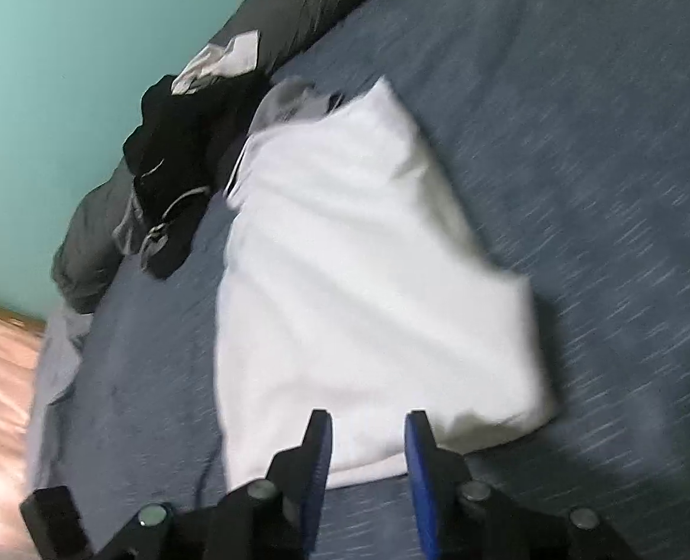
Is the gap between the camera and the surface at (x=368, y=447) smaller than 0.37 m?
=> Yes.
How far into the scene is the surface at (x=467, y=50), counting from the camera in meters?
=> It's about 0.289 m away.
What is the distance between the camera and the surface at (x=503, y=505) in meters?
=> I'd say 0.062 m.
Find the distance between the surface at (x=496, y=521) and the camera. I need it in meters.
=> Depth: 0.057 m.
Say the depth of the surface at (x=370, y=317). I need it in meters.
=> Roughly 0.191 m.
Find the depth of the surface at (x=316, y=447). I need it in meters.
=> About 0.095 m from the camera.
Give the 3D distance separating the surface at (x=503, y=505) and the surface at (x=467, y=50). I need it in meters.
=> Looks like 0.367 m.
Any idea how far the surface at (x=370, y=317) is from the surface at (x=368, y=447) in meters?
=> Approximately 0.067 m.
